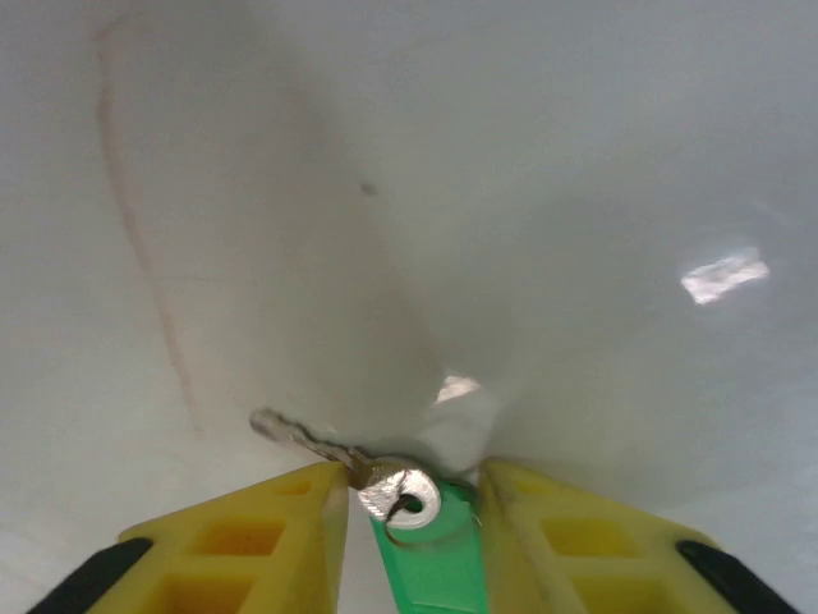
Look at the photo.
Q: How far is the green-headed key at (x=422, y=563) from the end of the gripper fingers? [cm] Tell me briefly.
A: The gap from the gripper tips to the green-headed key at (x=422, y=563) is around 1.8 centimeters.
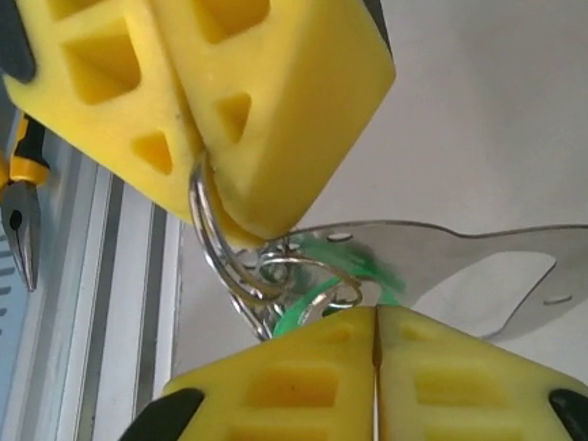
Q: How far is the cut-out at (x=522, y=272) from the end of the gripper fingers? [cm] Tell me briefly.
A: The gap from the gripper tips to the cut-out at (x=522, y=272) is around 16.2 centimeters.
